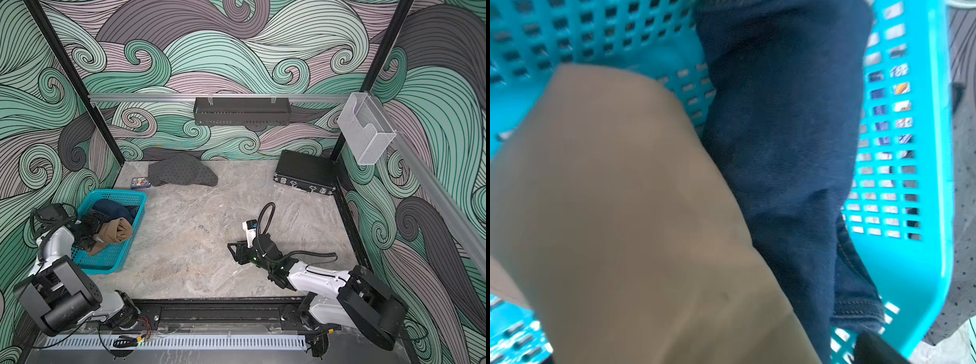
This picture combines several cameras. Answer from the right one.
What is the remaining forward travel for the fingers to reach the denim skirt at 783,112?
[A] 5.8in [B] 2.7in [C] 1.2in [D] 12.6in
[B]
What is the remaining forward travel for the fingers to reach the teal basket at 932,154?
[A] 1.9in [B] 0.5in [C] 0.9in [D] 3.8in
[D]
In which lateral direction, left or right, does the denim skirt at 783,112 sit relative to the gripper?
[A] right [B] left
[A]
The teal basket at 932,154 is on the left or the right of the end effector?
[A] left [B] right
[B]
